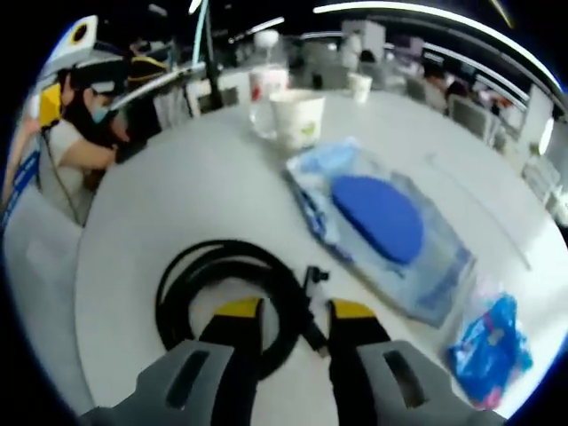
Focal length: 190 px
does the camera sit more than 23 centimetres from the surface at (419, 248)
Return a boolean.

false

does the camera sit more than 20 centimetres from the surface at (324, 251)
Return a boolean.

false

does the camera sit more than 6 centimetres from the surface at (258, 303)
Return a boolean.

true

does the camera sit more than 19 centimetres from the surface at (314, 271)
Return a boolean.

false

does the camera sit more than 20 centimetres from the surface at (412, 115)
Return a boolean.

true

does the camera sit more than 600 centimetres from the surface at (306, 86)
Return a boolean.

false

